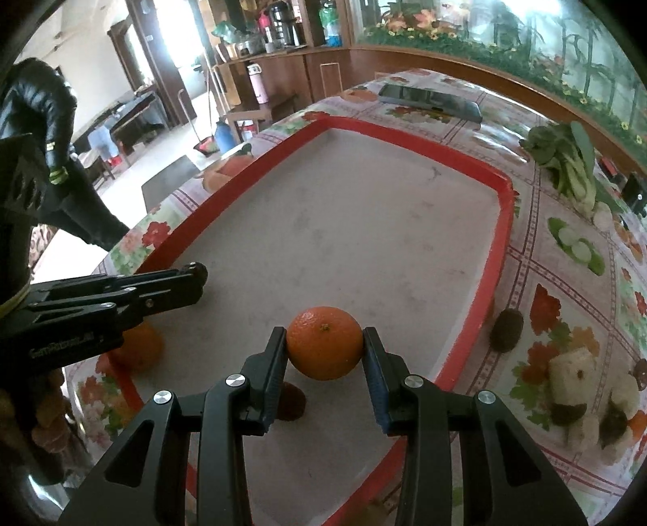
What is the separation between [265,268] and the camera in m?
0.170

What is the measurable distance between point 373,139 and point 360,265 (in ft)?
0.471

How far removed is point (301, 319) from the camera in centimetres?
11.2

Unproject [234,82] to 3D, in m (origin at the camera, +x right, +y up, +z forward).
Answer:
(-0.657, 1.419, 1.402)

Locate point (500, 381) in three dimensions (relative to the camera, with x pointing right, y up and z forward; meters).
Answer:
(0.106, -0.066, 0.108)

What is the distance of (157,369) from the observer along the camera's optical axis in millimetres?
137

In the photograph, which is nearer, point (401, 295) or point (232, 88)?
point (401, 295)

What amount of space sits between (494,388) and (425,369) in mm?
48

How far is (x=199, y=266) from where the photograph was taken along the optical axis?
15.0cm

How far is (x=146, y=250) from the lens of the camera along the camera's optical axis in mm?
199

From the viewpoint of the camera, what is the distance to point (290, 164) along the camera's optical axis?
22.8 centimetres

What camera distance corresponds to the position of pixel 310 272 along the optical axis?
0.163m

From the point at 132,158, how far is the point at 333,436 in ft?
12.440

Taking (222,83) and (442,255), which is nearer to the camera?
(442,255)

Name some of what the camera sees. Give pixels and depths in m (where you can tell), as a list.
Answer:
- floral tablecloth (574, 283)
- round orange mandarin (324, 348): 0.101 m
- small dark fruit (291, 401): 0.109 m
- red-rimmed tray (504, 211): 0.146 m

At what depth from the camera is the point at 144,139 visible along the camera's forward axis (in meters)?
2.581

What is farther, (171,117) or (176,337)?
(171,117)

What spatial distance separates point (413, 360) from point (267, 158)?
200mm
